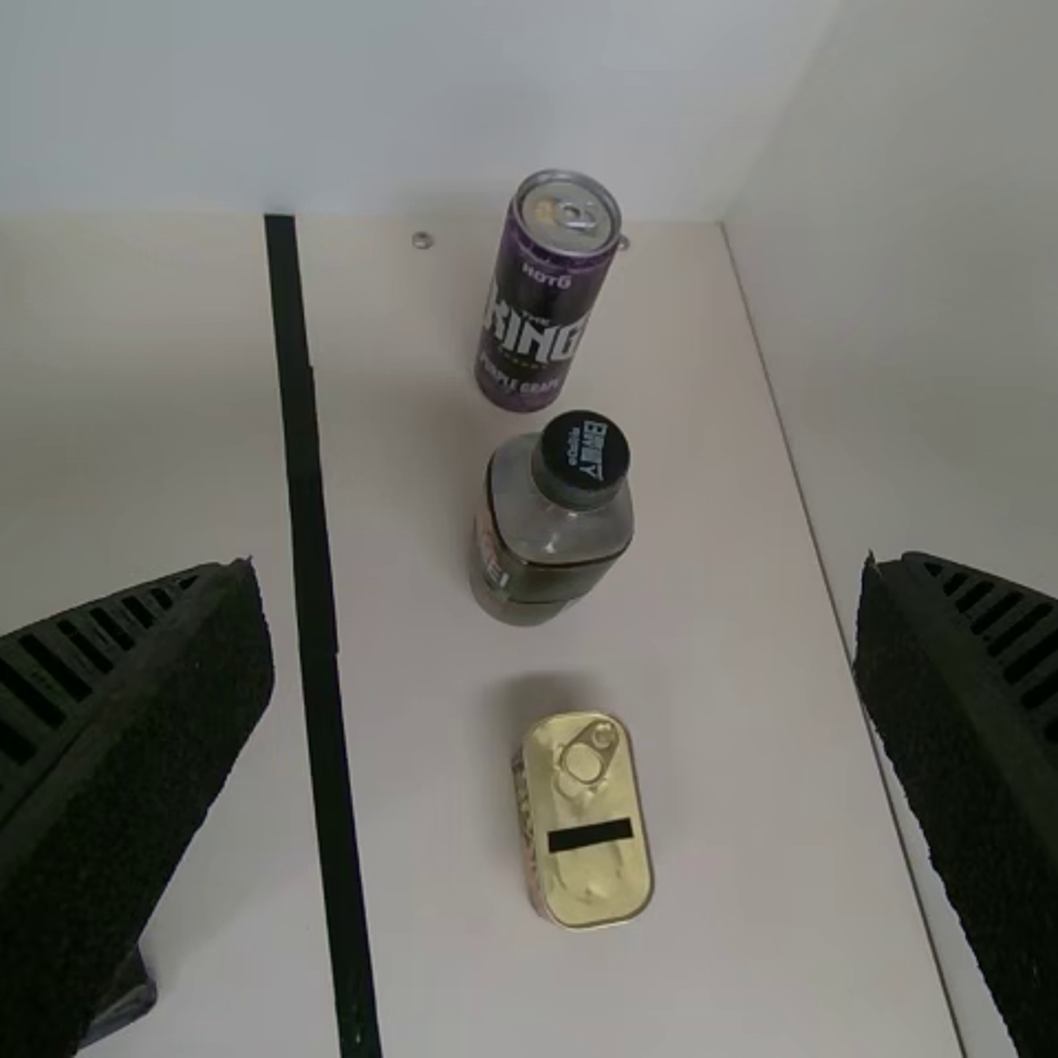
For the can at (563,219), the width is 2 in.
